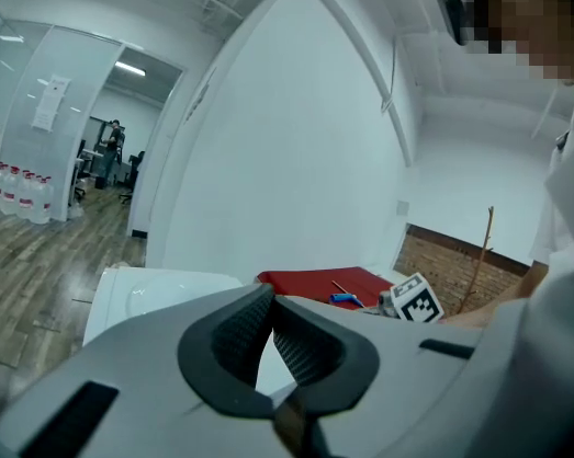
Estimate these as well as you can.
Operator: Give the depth of point x=244, y=99 relative to the camera.
Robot: The image puts point x=244, y=99 at a depth of 16.0 inches.
Operator: What's the length of the vector from point x=267, y=125 to point x=349, y=180?
Robot: The 3D distance between point x=267, y=125 and point x=349, y=180 comes to 25.1 inches.
Operator: distance camera point x=191, y=172
Robot: The image puts point x=191, y=172 at a depth of 15.4 inches.
